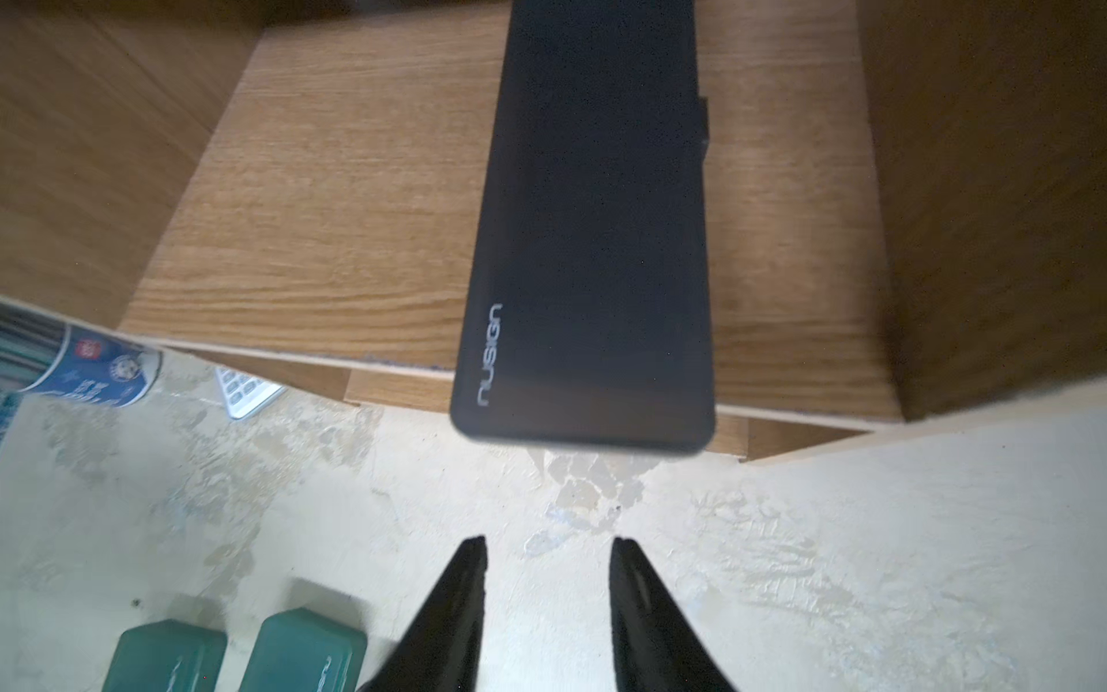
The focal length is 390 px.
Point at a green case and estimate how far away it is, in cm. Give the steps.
Position in the image: (309, 652)
Edge pixels: (252, 650), (365, 650)
Size in pixels = 365 − 252 = 113 px
True size ≈ 7.6 cm
Distance from the camera = focal length × true size ÷ size in pixels = 390 × 7.6 ÷ 113 = 26.2 cm
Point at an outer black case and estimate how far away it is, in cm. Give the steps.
Position in the image: (586, 333)
Edge pixels: (479, 226), (704, 226)
Size in pixels = 704 − 479 = 225 px
True size ≈ 6.7 cm
Distance from the camera = focal length × true size ÷ size in pixels = 390 × 6.7 ÷ 225 = 11.6 cm
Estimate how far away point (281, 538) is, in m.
0.32
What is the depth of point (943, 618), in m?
0.22
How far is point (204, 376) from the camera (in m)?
0.38
